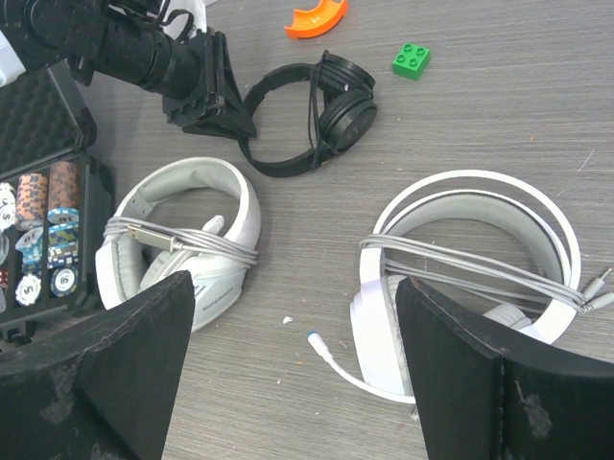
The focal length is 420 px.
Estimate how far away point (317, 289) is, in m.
0.444
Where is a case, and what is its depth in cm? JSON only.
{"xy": [20, 128], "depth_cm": 56.6}
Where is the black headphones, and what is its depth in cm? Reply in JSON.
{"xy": [344, 81], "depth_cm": 44.5}
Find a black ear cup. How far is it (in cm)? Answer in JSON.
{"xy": [347, 117], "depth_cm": 43.0}
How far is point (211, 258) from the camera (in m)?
0.401
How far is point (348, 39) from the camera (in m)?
0.537
